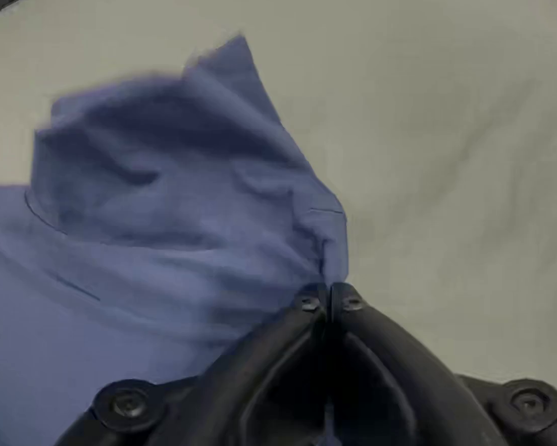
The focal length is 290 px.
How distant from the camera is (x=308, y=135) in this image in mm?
181

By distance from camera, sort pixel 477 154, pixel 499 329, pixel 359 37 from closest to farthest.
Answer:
pixel 499 329, pixel 477 154, pixel 359 37

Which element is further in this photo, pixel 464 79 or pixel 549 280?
pixel 464 79

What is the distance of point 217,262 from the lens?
0.415 ft

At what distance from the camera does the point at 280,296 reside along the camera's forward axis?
0.122m

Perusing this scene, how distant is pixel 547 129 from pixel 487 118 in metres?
0.063

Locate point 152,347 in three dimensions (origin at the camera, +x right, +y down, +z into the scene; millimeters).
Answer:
(-58, 59, 120)

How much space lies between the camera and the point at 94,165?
0.142m

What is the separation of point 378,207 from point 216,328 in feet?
0.342

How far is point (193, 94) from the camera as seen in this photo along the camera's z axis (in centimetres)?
13.0

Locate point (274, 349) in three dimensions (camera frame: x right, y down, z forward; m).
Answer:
(-0.002, 0.036, 0.079)

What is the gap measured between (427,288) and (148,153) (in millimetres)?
162

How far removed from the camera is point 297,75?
209 mm

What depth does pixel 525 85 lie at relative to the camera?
0.591ft

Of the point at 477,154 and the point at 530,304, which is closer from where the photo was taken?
the point at 530,304

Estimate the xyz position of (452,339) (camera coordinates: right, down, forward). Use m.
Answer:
(0.080, 0.061, 0.118)

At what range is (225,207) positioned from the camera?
0.135 metres

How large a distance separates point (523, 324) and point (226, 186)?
0.564 ft

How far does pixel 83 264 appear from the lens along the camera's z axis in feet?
0.431

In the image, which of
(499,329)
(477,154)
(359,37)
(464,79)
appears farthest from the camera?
(359,37)

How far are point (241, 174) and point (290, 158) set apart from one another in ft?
0.082

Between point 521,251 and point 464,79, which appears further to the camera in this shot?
point 464,79

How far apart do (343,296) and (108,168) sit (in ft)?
0.449
